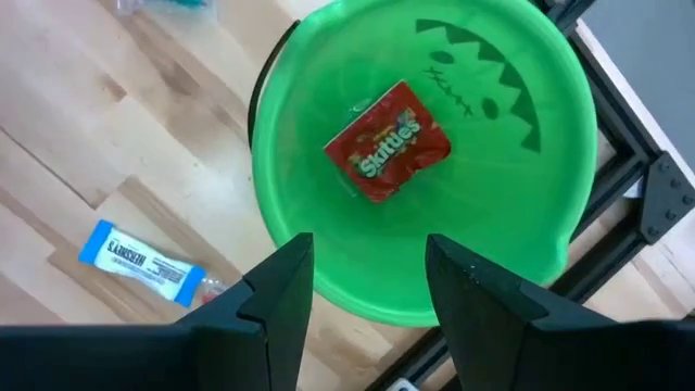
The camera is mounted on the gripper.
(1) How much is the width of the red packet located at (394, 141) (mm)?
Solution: 81 millimetres
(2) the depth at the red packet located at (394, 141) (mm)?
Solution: 282 millimetres
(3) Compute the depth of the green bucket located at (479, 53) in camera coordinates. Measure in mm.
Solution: 200 millimetres
